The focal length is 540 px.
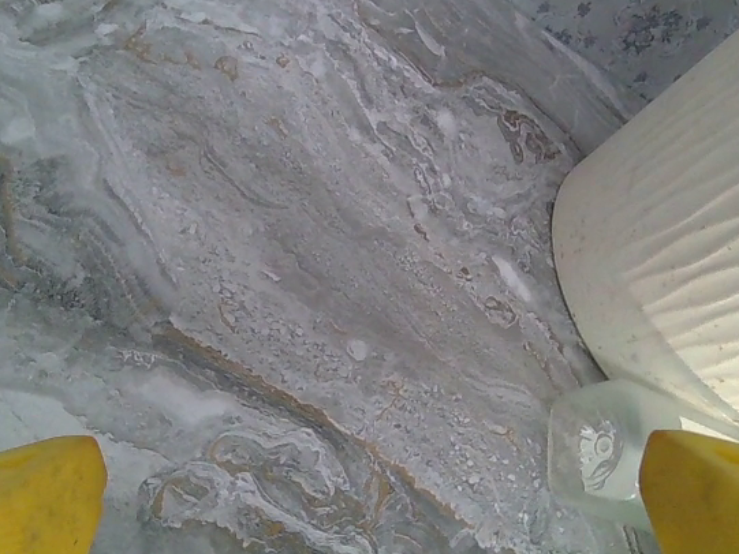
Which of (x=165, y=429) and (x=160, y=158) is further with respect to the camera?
(x=160, y=158)

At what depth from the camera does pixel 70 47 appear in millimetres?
249

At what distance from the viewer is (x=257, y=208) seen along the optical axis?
0.261 meters

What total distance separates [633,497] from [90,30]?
331 millimetres

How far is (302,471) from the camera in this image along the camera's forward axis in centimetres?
22.3

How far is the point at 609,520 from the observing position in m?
0.282

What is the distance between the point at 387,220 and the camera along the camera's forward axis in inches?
11.54

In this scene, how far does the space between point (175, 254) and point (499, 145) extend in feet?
0.747

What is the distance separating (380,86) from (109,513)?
0.877 feet

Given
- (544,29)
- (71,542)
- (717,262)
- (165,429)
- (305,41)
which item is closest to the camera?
(71,542)

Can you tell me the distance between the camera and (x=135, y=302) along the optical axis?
0.719 ft

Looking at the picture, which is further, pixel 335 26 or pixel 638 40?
pixel 638 40

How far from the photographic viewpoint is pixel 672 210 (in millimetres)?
262

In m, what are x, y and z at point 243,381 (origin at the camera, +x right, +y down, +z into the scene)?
(-0.053, 0.044, 0.226)

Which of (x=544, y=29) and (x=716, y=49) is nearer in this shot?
(x=716, y=49)

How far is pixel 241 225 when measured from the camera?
253 mm

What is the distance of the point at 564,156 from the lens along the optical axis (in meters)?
0.389

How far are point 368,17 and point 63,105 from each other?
0.672 feet

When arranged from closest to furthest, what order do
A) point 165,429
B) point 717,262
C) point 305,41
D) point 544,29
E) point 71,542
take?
point 71,542, point 165,429, point 717,262, point 305,41, point 544,29

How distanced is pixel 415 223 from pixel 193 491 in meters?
0.175

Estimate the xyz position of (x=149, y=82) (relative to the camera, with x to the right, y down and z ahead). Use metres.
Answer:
(-0.109, -0.097, 0.261)

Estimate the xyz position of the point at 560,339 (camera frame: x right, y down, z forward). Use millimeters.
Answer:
(112, 36, 316)

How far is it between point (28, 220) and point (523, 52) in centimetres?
36.7
